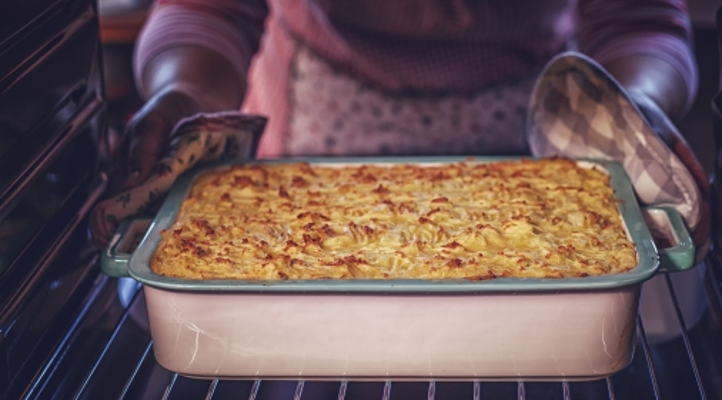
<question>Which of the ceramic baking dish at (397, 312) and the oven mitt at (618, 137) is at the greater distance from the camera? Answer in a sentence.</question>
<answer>The oven mitt is the more distant one.</answer>
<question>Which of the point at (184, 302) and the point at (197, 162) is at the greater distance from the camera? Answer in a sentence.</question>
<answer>The point at (197, 162) is the more distant one.</answer>
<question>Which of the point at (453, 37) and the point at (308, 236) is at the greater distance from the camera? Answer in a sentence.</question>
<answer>The point at (453, 37) is the more distant one.</answer>
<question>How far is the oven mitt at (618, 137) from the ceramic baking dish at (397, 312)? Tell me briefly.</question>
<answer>Estimated: 27.8 cm.</answer>
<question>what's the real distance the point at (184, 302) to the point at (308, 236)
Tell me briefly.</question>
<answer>About 10.5 cm apart.</answer>
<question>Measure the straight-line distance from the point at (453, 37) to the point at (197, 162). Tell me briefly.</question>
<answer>Somewhere around 34.1 cm.</answer>
